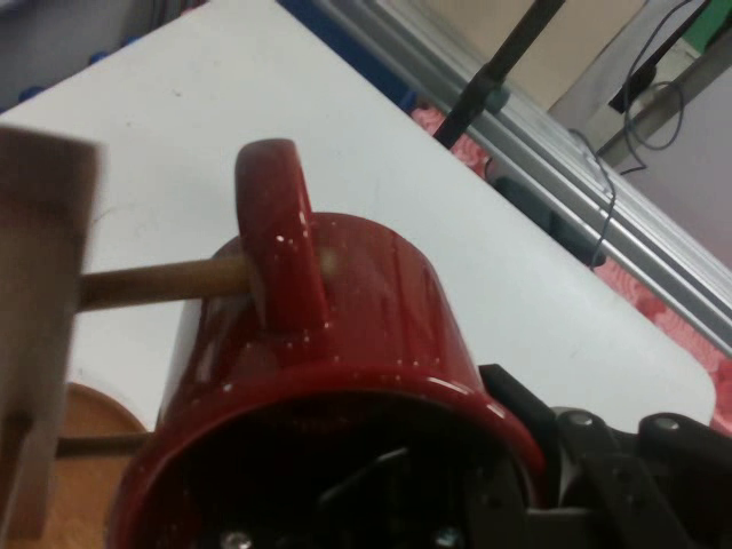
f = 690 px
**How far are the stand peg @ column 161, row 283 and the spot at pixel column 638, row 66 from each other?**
Approx. 910 millimetres

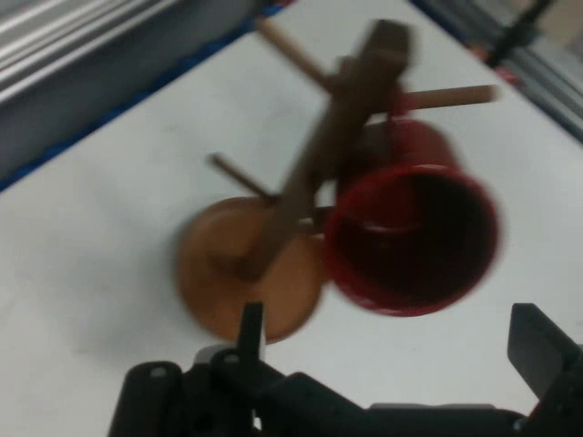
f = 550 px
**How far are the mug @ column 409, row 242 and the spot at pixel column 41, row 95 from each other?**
Approx. 495 millimetres

